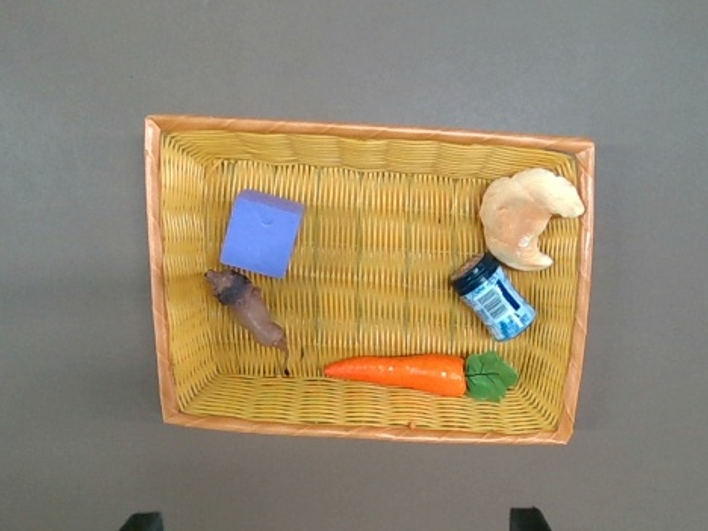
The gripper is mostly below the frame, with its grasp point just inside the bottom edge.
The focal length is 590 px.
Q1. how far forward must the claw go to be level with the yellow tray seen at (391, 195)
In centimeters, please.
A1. 42.7 centimetres

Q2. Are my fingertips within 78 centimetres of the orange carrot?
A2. Yes

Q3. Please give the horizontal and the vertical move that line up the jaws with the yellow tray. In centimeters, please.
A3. 2.7 centimetres right, 11.8 centimetres up

